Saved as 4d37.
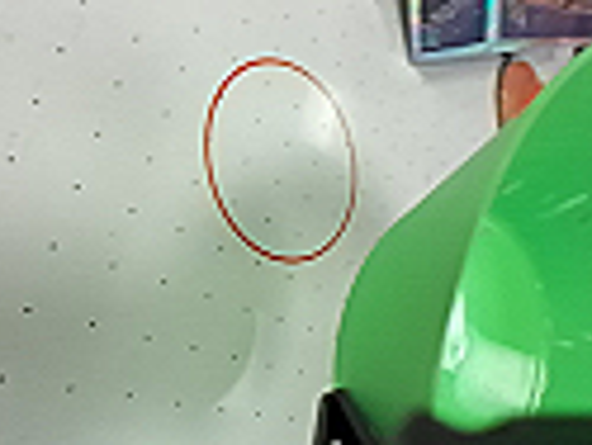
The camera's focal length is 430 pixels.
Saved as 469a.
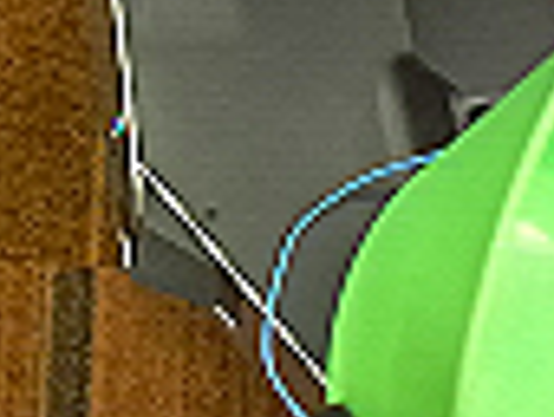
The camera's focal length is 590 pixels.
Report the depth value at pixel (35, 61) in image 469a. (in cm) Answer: 69.2
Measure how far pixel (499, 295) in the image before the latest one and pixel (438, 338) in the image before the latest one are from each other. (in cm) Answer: 11.0
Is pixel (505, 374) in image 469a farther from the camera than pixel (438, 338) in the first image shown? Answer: Yes
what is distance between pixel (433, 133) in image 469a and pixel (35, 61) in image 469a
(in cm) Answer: 49.1
